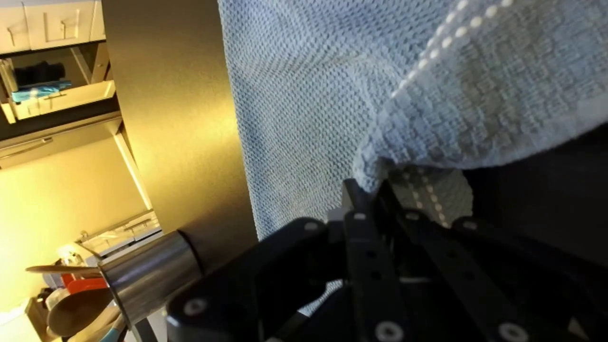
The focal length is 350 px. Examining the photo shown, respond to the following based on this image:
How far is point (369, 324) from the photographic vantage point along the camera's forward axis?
0.071 meters

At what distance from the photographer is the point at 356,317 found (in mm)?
78

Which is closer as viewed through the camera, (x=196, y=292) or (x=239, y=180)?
(x=196, y=292)

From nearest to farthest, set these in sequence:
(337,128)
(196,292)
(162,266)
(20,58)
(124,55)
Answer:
(196,292), (337,128), (124,55), (162,266), (20,58)

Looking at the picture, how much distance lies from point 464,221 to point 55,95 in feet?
9.090

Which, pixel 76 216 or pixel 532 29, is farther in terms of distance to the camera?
pixel 76 216

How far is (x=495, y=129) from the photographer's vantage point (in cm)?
13.7

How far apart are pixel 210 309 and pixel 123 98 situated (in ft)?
2.259

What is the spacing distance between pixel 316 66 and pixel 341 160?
71 millimetres

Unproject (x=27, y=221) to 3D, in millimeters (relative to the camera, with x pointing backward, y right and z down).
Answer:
(-2709, -2165, 387)

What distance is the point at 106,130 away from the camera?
9.770 ft

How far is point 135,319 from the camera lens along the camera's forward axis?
64.0cm

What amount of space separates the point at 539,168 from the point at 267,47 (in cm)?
20.5

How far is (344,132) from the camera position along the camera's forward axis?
25.0 centimetres

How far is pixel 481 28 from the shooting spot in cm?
12.6

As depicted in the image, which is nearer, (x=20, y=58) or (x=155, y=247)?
(x=155, y=247)

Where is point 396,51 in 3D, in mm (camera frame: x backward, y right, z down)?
(-192, 49, -66)

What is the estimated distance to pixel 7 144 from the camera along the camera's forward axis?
8.149 ft

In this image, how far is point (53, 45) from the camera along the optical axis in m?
1.979

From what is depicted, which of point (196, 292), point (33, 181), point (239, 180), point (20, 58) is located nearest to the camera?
point (196, 292)

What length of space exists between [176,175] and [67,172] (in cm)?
285.8

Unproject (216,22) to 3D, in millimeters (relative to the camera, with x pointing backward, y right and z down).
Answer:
(-333, -86, -143)

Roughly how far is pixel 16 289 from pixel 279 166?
10.688 feet
